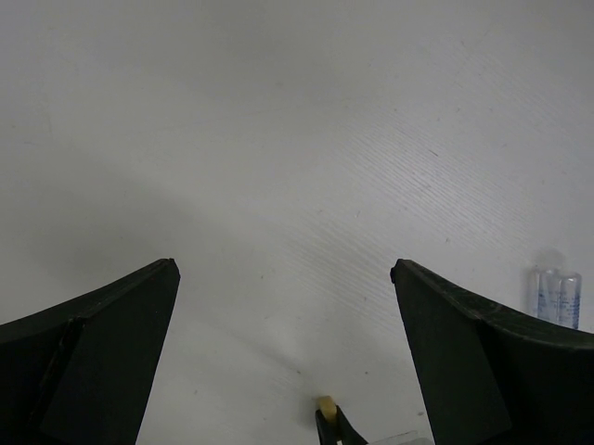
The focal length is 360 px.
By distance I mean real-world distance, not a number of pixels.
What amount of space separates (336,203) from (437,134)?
110mm

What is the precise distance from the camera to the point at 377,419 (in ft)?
1.16

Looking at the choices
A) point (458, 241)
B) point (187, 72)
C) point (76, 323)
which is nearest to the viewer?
point (76, 323)

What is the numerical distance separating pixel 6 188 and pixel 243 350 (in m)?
0.25

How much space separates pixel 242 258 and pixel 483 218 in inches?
8.88

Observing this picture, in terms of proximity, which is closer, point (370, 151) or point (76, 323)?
point (76, 323)

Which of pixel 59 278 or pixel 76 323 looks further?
pixel 59 278

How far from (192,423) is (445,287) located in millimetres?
327

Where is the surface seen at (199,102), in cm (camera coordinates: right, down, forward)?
(-8.7, -10.9, 31.3)

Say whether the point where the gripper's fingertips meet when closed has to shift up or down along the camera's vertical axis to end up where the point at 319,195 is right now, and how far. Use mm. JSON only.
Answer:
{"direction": "up", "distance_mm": 45}

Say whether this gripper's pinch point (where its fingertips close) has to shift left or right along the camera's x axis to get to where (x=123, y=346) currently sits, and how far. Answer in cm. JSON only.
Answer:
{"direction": "left", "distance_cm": 4.5}

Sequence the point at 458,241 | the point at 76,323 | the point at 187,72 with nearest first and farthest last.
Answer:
the point at 76,323 < the point at 187,72 < the point at 458,241

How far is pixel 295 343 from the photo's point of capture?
342 mm

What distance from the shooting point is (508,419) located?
72 mm

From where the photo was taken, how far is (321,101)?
0.32 m

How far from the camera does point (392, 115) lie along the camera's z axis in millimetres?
322

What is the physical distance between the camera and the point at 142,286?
0.12m

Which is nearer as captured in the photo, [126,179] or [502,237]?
[126,179]

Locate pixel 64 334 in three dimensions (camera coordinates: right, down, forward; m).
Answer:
(-0.052, 0.023, 0.079)

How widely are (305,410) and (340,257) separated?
0.15 metres

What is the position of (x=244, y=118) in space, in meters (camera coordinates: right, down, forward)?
(-0.048, -0.096, 0.317)

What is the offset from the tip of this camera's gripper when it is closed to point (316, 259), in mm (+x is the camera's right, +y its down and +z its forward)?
(21, 13, 184)

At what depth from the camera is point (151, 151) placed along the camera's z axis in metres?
0.32

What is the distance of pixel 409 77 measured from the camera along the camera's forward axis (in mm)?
319

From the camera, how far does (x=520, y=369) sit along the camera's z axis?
0.07 meters

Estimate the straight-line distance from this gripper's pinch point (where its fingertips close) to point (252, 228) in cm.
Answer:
18.2

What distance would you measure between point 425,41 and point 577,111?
15.6cm
